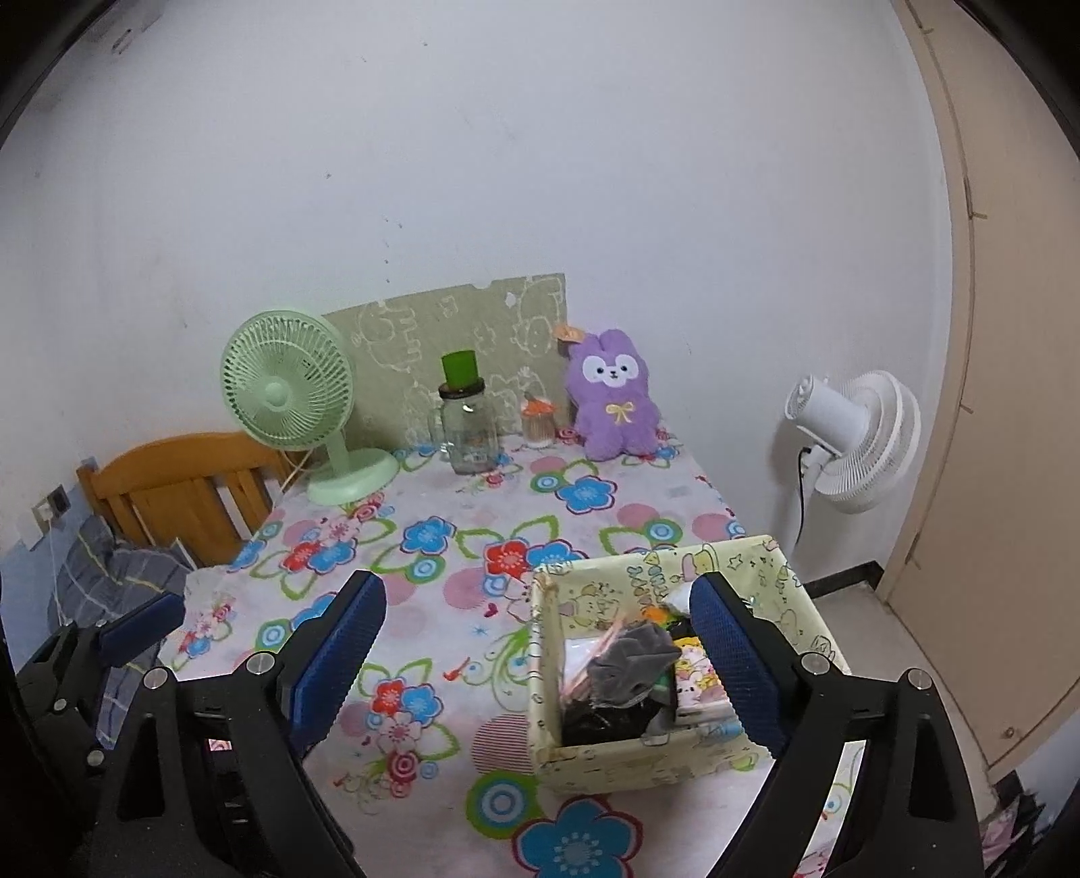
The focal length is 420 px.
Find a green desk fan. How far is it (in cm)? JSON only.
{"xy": [286, 398], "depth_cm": 48.3}
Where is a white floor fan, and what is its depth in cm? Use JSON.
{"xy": [856, 438], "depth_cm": 59.4}
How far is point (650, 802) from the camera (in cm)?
20.7
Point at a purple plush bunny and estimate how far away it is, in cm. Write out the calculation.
Position in the image: (611, 395)
Edge pixels: (573, 404), (649, 389)
Apparent size = √((649 − 573)² + (404 − 389)²) = 77 px
Physical size ≈ 12.5 cm
Depth = focal length × physical size / apparent size = 420 × 12.5 / 77 = 68.2 cm
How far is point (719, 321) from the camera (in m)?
0.694
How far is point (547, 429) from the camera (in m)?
0.696
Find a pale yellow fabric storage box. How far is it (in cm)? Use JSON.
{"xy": [796, 587], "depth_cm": 24.5}
